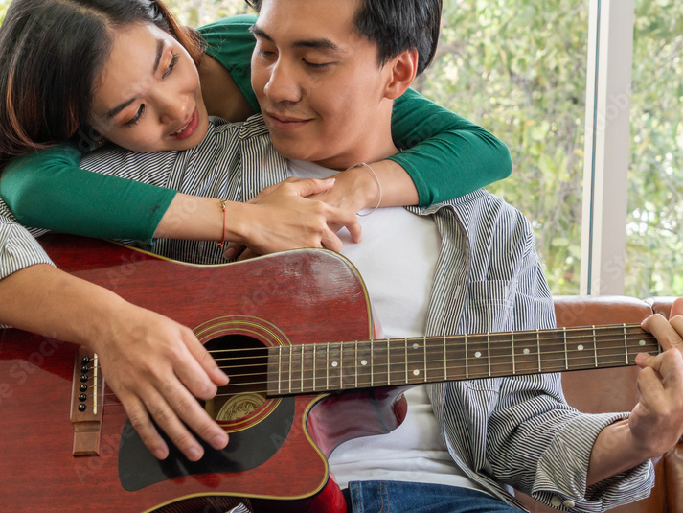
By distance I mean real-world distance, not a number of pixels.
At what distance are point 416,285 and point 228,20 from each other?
2.54 feet

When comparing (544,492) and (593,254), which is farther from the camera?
(593,254)

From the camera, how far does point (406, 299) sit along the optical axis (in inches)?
53.6

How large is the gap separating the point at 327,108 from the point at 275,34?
0.54ft

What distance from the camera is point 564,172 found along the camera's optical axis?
236 cm

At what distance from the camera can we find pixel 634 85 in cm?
232

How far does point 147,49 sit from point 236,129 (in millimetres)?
271

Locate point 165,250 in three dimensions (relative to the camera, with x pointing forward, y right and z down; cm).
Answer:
(139, -34, -1)

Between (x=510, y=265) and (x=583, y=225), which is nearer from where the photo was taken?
(x=510, y=265)

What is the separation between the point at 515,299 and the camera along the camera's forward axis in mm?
1423

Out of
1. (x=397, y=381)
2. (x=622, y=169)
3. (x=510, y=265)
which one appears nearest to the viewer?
(x=397, y=381)

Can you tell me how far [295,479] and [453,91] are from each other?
62.8 inches

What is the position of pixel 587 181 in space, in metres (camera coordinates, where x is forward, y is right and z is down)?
(2.33, 0.81, -0.24)

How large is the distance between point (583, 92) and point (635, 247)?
0.54 meters

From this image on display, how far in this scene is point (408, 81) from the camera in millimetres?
1535

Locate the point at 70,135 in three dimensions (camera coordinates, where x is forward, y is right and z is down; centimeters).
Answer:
(138, -51, -23)

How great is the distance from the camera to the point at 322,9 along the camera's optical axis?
1.36 metres

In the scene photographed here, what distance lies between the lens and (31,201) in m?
1.22

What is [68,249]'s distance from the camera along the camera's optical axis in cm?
126

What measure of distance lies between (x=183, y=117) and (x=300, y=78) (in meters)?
0.24

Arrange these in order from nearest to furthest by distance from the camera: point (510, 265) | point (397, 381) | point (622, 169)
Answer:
point (397, 381) → point (510, 265) → point (622, 169)

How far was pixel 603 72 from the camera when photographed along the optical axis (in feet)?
7.48

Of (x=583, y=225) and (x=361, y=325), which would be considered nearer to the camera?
(x=361, y=325)
